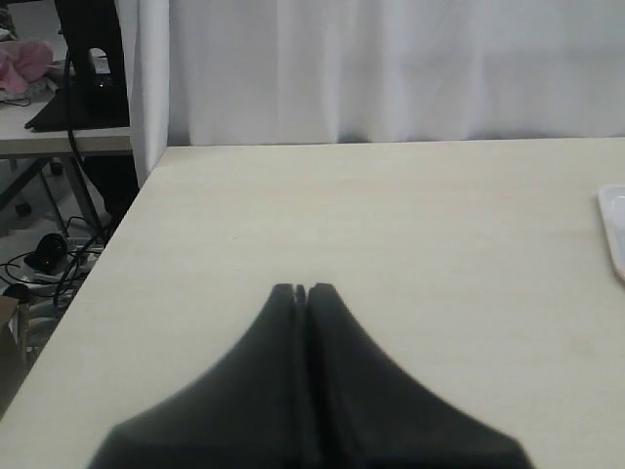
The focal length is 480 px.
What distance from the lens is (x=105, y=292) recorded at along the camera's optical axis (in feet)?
1.408

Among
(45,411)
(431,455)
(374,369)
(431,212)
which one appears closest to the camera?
(431,455)

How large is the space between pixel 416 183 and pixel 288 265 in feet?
0.719

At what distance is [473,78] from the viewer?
0.653 metres

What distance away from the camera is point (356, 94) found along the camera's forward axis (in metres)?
0.667

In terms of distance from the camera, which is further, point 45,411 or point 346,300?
point 346,300

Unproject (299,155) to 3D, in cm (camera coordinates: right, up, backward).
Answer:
(-1.6, 7.9, -66.6)

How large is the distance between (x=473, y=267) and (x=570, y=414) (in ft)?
0.513

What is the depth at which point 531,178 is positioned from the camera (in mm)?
592

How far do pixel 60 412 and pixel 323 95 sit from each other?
1.561 ft

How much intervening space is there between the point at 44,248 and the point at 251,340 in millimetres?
1630

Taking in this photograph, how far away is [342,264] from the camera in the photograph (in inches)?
17.90

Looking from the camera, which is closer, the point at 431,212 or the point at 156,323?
the point at 156,323

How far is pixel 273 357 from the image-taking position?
3.16 inches

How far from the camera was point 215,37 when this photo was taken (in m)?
0.614

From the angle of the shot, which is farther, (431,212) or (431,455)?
(431,212)

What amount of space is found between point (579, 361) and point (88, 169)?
790 mm

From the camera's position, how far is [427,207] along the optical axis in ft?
1.768

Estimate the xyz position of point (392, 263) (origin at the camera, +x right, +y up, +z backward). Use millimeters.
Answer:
(77, -48, -454)

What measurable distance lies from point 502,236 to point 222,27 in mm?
416

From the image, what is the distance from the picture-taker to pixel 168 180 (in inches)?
24.14

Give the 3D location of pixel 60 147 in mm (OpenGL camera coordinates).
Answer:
(-392, 103, -759)

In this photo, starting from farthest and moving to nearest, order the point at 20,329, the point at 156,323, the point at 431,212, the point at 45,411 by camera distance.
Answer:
the point at 20,329 → the point at 431,212 → the point at 156,323 → the point at 45,411
